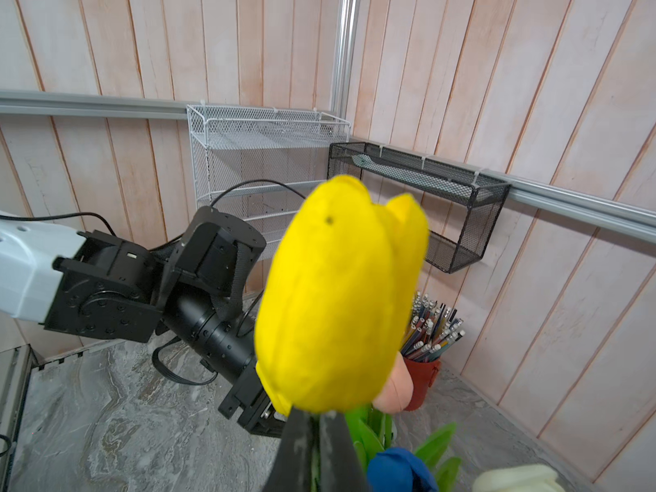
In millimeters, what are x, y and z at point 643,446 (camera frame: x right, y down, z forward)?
(447, 265, 412)

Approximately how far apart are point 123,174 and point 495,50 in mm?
709

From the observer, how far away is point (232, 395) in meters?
0.227

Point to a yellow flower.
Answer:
(336, 298)

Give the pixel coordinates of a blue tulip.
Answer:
(399, 470)

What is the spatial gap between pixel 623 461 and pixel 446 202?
458 millimetres

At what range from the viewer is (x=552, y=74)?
0.414 meters

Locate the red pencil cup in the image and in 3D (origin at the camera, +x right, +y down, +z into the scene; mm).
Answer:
[421, 379], at (159, 212, 479)

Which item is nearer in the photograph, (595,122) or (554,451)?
(595,122)

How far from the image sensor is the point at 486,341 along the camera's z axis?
57.0cm

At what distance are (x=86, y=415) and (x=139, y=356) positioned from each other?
0.391 ft

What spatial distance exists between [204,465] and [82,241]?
0.359 metres

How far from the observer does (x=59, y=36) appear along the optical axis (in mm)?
417

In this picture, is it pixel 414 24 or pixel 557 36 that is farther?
pixel 414 24

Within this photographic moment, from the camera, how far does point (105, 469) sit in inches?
15.19

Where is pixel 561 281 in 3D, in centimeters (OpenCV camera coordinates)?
(37.7, 5.3, 46.0)

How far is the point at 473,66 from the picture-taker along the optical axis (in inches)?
19.36

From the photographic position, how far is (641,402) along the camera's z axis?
16.07 inches

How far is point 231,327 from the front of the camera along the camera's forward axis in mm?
262

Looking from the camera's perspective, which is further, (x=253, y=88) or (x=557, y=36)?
(x=253, y=88)
